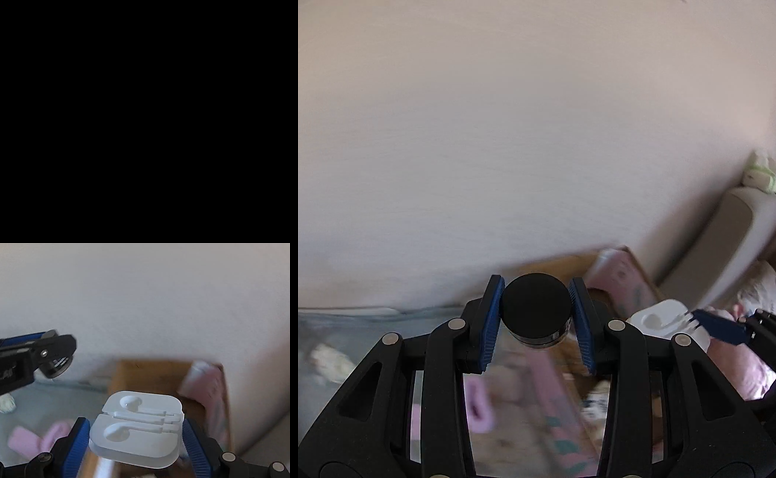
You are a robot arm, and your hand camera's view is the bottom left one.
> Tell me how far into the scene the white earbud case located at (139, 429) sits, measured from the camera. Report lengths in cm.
11.3
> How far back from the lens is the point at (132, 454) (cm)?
9.7
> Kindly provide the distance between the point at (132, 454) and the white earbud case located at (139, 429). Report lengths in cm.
1.9
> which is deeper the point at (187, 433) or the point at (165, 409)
point at (165, 409)
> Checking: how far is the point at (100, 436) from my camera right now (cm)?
10.7
